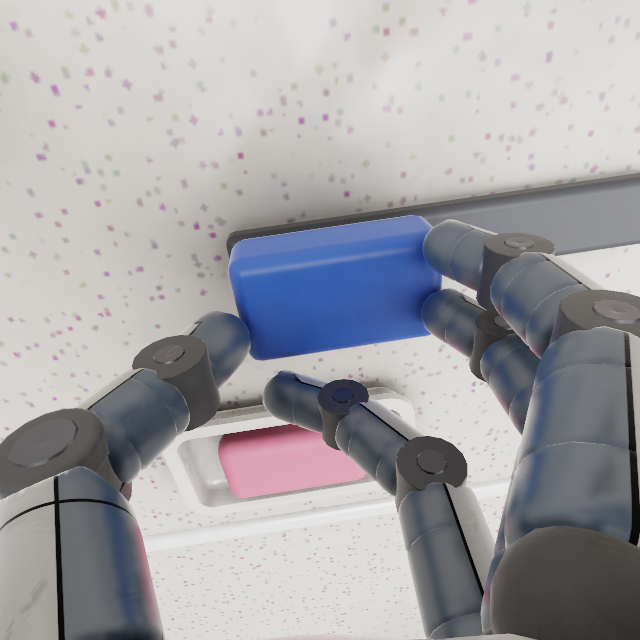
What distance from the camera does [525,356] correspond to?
0.327ft

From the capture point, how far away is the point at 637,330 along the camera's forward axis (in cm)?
6.7

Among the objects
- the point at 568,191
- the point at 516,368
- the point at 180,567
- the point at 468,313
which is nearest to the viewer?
the point at 516,368

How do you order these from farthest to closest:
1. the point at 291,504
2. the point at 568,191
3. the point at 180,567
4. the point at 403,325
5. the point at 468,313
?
the point at 180,567
the point at 291,504
the point at 568,191
the point at 403,325
the point at 468,313

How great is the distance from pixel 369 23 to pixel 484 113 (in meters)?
0.053

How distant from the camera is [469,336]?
0.117 meters

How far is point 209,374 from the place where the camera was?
0.112 metres

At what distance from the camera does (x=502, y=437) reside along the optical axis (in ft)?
0.833

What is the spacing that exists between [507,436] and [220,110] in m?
0.237

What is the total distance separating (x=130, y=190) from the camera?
157 millimetres

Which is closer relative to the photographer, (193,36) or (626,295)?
(626,295)

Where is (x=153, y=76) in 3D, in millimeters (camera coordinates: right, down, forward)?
(-56, -82, 139)

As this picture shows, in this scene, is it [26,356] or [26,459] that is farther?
[26,356]

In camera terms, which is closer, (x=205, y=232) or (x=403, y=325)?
(x=403, y=325)

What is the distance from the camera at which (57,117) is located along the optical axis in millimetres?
142

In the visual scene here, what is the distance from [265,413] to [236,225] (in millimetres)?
92

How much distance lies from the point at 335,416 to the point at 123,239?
11.4 centimetres

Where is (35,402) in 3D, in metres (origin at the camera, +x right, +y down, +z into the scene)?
(-0.142, 0.041, 0.205)

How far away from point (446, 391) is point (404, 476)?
0.138 meters

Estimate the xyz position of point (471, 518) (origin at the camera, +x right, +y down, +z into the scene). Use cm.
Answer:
(3.3, 4.4, 9.0)

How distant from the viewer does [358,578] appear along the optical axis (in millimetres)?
326

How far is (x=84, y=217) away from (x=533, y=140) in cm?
17.9

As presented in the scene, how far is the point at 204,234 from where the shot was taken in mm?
169
